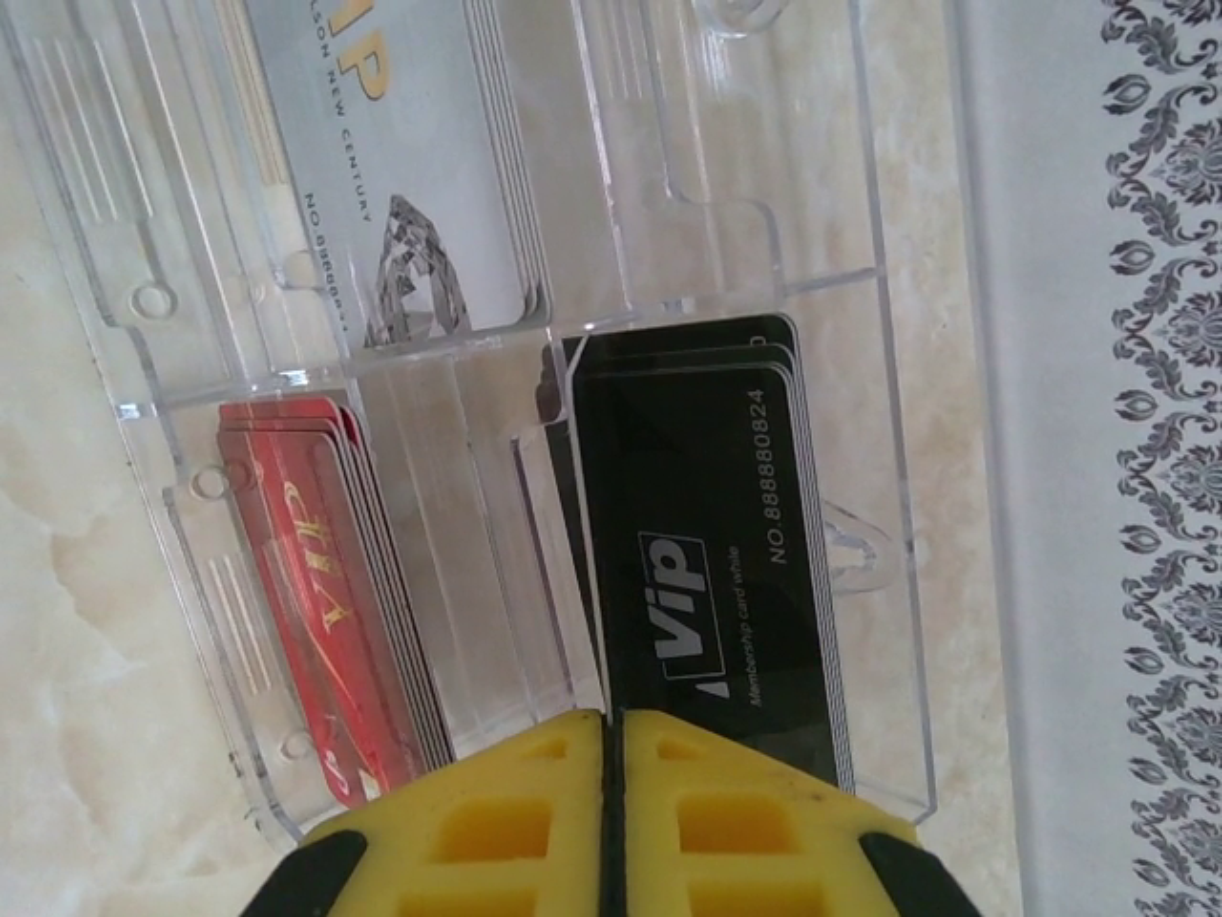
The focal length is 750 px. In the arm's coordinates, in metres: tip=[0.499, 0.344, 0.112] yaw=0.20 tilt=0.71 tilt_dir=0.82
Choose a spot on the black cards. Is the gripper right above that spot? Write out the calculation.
Black cards: pixel (707, 535)
Spot straight below the gripper: (368, 600)
Gap right in the image ~ 0.027 m
Gap up in the image ~ 0.023 m
Image right, in the arm's axes = (cos(yaw), sin(yaw)) = (cos(0.20), sin(0.20)) = (0.980, 0.199)
Image up, in the arm's axes = (-sin(yaw), cos(yaw)) = (-0.199, 0.980)
Move = gap right * image right + gap up * image up = 0.027 * (0.980, 0.199) + 0.023 * (-0.199, 0.980) = (0.022, 0.028) m
Target = tip + move = (0.499, 0.344) + (0.022, 0.028) = (0.521, 0.372) m
Distance to move = sqrt(0.022**2 + 0.028**2) = 0.036 m
Lined up (within 0.02 m)? 0.036 >= 0.02, so no
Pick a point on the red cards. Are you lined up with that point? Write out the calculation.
Red cards: pixel (316, 574)
Spot straight below the gripper: (368, 600)
Gap right in the image ~ -0.020 m
Gap up in the image ~ 0.014 m
Image right, in the arm's axes = (cos(yaw), sin(yaw)) = (cos(0.20), sin(0.20)) = (0.980, 0.199)
Image up, in the arm's axes = (-sin(yaw), cos(yaw)) = (-0.199, 0.980)
Move = gap right * image right + gap up * image up = -0.020 * (0.980, 0.199) + 0.014 * (-0.199, 0.980) = (-0.022, 0.010) m
Target = tip + move = (0.499, 0.344) + (-0.022, 0.010) = (0.477, 0.354) m
Distance to move = sqrt((-0.022)**2 + 0.010**2) = 0.024 m
Lined up (within 0.02 m)? 0.024 >= 0.02, so no
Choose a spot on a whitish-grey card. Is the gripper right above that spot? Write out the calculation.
Whitish-grey card: pixel (382, 172)
Spot straight below the gripper: (368, 600)
Gap right in the image ~ -0.014 m
Gap up in the image ~ 0.079 m
Image right, in the arm's axes = (cos(yaw), sin(yaw)) = (cos(0.20), sin(0.20)) = (0.980, 0.199)
Image up, in the arm's axes = (-sin(yaw), cos(yaw)) = (-0.199, 0.980)
Move = gap right * image right + gap up * image up = -0.014 * (0.980, 0.199) + 0.079 * (-0.199, 0.980) = (-0.029, 0.075) m
Target = tip + move = (0.499, 0.344) + (-0.029, 0.075) = (0.470, 0.419) m
Distance to move = sqrt((-0.029)**2 + 0.075**2) = 0.080 m
Lined up (within 0.02 m)? 0.080 >= 0.02, so no
